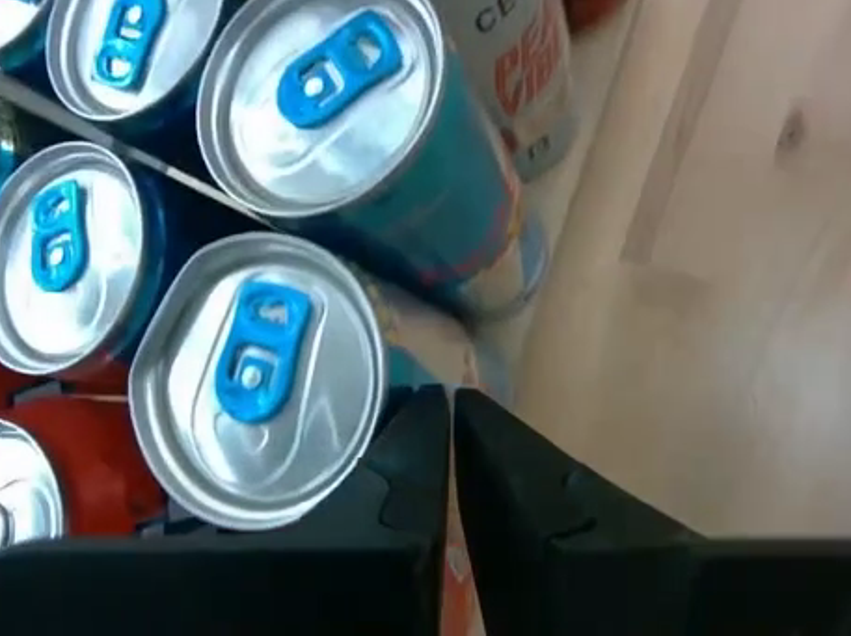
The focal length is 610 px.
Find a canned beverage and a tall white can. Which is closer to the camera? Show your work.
Canned beverage: at (354, 145), depth ≈ 10.7 cm
Tall white can: at (498, 2), depth ≈ 13.4 cm
Compare the depths: 10.7 < 13.4
Closer to the camera: canned beverage
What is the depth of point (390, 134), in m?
0.105
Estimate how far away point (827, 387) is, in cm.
22.5
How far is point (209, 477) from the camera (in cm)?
10.9
